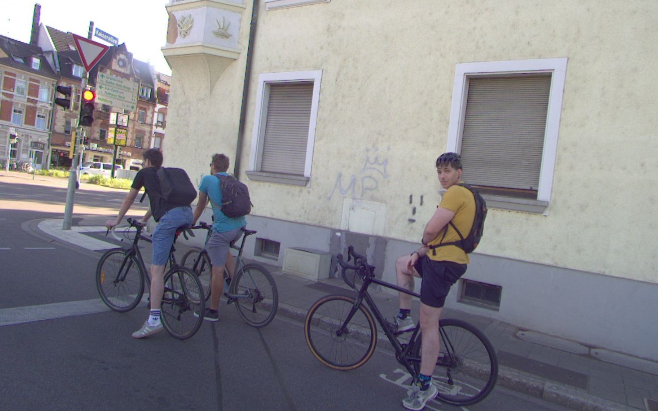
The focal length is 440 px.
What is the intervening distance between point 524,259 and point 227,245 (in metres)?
4.06

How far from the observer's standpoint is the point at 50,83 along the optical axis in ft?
178

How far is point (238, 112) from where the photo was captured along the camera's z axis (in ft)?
30.1

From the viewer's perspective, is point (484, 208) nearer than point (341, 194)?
Yes

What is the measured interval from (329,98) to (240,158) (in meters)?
2.26

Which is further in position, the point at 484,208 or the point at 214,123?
the point at 214,123

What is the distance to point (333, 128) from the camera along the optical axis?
7908 millimetres

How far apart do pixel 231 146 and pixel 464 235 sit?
22.0ft

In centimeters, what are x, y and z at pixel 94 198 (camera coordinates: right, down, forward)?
(-1110, -31, 2118)

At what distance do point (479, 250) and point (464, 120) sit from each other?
147 inches

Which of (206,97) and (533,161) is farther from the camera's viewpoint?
(206,97)

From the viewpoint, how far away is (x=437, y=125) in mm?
6884

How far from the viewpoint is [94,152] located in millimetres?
57774

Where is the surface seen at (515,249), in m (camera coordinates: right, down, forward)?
(2.64, 0.60, 6.22)

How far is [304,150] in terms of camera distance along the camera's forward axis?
8426 mm

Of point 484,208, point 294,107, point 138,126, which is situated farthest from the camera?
point 138,126

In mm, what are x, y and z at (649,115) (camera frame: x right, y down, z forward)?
(4017, -1092, 5471)

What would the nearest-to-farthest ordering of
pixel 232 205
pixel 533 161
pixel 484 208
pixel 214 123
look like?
pixel 484 208
pixel 232 205
pixel 533 161
pixel 214 123

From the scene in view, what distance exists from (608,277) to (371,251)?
11.0 feet

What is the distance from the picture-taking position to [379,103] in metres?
7.44

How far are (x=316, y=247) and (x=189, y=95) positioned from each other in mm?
4717

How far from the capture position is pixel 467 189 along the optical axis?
11.5ft

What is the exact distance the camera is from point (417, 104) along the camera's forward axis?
7.08 m
